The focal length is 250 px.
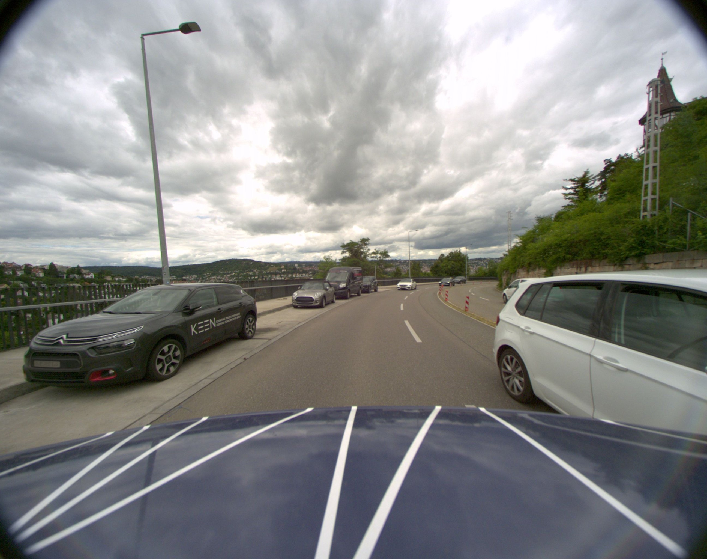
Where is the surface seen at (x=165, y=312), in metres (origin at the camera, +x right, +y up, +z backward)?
(-4.17, -0.67, -5.47)

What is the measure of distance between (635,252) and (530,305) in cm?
1168

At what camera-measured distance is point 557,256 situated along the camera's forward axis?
1532 centimetres

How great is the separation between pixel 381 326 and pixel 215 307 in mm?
5280

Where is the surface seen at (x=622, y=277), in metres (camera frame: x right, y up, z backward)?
(11.64, 0.21, -10.81)

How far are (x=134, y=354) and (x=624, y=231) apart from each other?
17503 millimetres

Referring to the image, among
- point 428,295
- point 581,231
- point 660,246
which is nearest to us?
point 660,246

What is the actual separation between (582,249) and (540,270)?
405cm

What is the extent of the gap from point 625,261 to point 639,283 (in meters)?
1.12

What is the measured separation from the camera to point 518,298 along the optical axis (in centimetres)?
331

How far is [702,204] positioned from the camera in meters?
9.30

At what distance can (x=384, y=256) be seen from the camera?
53068 mm

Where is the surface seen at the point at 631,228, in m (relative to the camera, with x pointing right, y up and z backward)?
(12.11, 2.36, -10.85)

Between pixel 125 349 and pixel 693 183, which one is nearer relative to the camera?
pixel 125 349

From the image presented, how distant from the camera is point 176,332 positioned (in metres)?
4.14

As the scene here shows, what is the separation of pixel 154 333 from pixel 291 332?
174 inches

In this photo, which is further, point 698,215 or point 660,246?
point 660,246

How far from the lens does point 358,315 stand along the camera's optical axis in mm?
11201

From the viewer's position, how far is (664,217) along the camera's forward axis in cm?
919

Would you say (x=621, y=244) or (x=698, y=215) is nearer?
(x=698, y=215)

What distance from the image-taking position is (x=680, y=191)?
10.0 meters

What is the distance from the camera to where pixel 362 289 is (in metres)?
21.9

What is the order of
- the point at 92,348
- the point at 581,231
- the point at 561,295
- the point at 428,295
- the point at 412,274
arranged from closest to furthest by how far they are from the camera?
the point at 561,295, the point at 92,348, the point at 581,231, the point at 428,295, the point at 412,274
